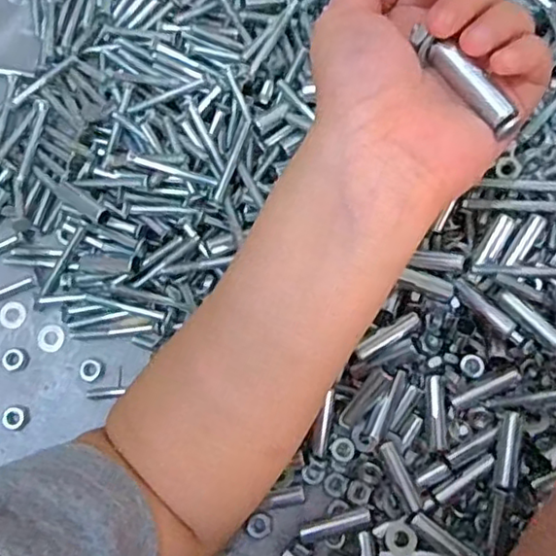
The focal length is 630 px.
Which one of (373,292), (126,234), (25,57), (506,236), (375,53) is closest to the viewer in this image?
(375,53)

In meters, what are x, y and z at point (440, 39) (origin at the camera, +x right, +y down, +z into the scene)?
(0.061, -0.090, 0.237)

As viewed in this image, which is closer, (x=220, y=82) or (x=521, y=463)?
(x=521, y=463)

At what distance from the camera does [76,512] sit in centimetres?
25.1

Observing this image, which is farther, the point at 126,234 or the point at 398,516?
the point at 126,234

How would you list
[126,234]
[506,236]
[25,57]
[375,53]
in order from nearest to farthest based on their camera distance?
[375,53] → [506,236] → [126,234] → [25,57]

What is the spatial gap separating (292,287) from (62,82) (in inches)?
10.70

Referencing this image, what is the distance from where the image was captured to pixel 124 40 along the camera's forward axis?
0.419 meters

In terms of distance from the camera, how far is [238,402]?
257 mm

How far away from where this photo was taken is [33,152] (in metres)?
0.403

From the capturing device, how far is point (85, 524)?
0.820 ft

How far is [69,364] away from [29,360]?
0.025 meters

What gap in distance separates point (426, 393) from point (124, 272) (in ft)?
0.618

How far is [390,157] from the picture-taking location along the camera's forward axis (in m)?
0.210

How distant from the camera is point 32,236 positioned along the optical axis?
399 millimetres

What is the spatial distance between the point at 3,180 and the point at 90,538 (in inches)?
9.67

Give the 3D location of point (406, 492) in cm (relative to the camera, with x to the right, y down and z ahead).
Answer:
(6.8, 11.3, 33.8)

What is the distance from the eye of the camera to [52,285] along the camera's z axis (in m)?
0.386

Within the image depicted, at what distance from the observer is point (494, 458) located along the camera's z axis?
1.120 feet

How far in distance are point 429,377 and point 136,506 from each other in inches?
6.63

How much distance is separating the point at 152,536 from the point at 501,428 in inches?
7.46

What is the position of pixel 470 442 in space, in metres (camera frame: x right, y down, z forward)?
(0.104, 0.089, 0.347)

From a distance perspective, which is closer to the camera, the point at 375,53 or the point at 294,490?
the point at 375,53
